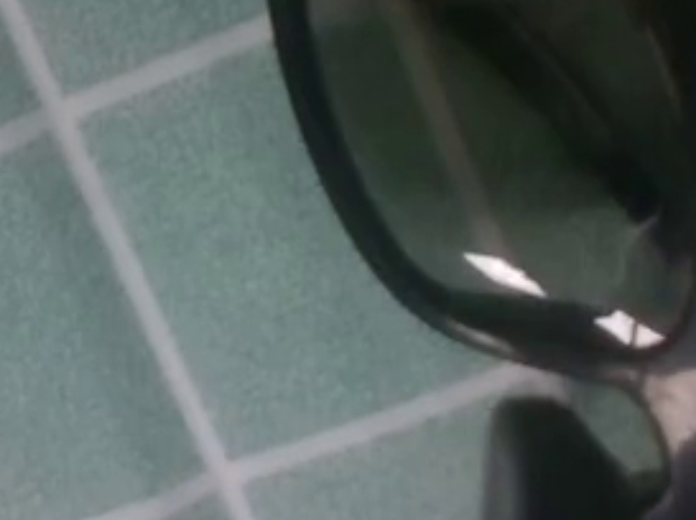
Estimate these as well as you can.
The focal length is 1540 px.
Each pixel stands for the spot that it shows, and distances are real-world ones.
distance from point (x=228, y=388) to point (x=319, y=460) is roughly 0.015 meters
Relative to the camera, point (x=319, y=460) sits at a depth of 0.193 meters.
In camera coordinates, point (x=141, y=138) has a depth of 0.181 meters.
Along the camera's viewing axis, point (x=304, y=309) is 0.188 meters out.
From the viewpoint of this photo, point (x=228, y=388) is 0.191 meters away.
